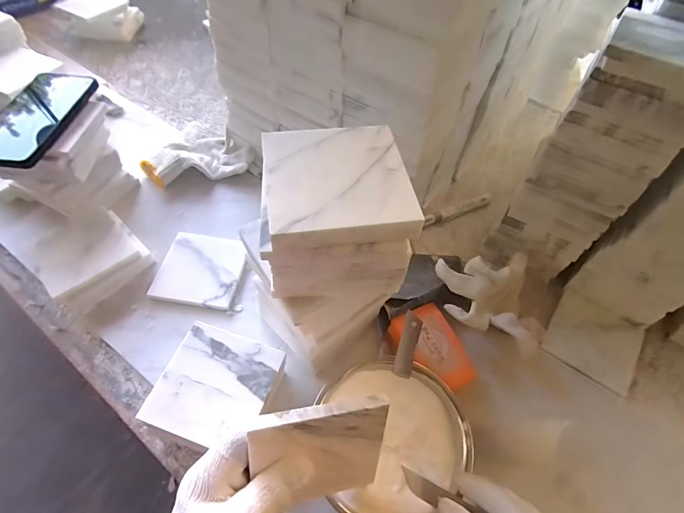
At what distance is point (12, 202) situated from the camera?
53.3cm

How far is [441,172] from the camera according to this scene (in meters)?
0.565

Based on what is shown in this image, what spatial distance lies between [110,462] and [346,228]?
1.238 meters

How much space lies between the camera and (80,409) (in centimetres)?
117.5

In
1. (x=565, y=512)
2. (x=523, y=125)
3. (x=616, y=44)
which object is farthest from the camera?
(x=523, y=125)

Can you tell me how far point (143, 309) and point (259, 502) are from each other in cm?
30.0

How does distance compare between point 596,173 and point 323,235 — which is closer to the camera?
point 323,235

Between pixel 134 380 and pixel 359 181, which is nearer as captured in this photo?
pixel 359 181

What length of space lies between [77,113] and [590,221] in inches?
24.83

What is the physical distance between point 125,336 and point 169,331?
5.0cm

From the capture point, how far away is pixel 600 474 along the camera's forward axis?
1.264 ft

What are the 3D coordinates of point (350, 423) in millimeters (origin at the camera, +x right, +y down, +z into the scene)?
(6, 120, 272)

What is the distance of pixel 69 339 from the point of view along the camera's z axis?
45.1 cm

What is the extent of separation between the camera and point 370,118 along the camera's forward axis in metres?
0.414

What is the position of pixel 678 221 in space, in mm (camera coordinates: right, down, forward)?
(331, -34, 374)

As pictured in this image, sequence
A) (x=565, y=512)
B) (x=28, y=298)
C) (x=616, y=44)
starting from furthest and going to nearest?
1. (x=28, y=298)
2. (x=565, y=512)
3. (x=616, y=44)

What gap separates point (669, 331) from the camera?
1.595ft

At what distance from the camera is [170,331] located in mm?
451

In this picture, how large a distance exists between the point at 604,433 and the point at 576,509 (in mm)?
90

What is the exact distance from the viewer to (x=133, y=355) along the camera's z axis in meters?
0.436

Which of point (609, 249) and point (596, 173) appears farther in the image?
point (609, 249)

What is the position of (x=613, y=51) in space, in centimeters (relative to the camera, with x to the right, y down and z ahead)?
(23.2, -17.5, 32.5)

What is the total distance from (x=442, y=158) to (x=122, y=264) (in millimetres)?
434
